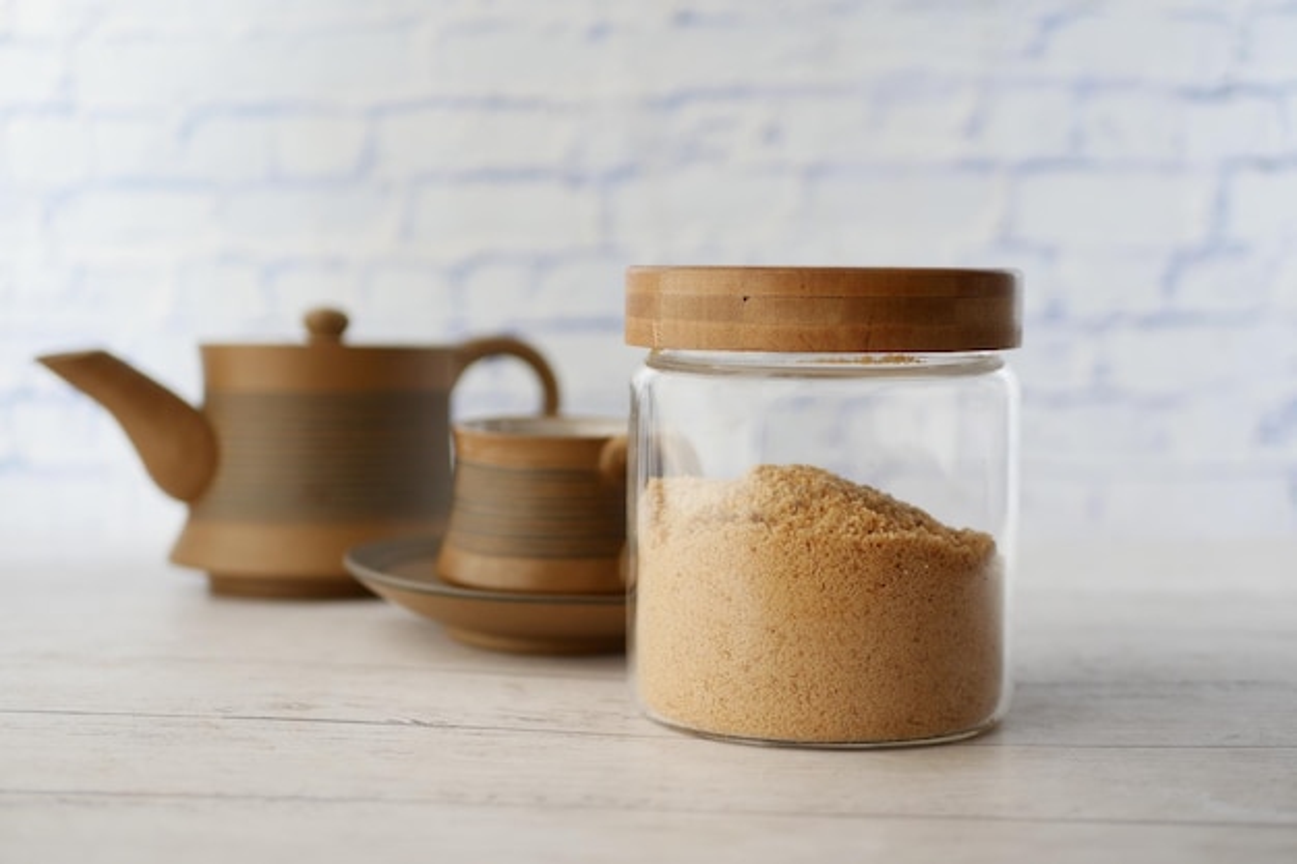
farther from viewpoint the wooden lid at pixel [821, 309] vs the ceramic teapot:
the ceramic teapot
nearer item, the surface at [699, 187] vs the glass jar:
the glass jar
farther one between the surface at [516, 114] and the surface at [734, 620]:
the surface at [516, 114]
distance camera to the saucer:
758 millimeters
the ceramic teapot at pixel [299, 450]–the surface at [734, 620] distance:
251 millimeters
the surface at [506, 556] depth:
782 millimeters
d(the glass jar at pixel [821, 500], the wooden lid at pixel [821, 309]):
53 millimeters
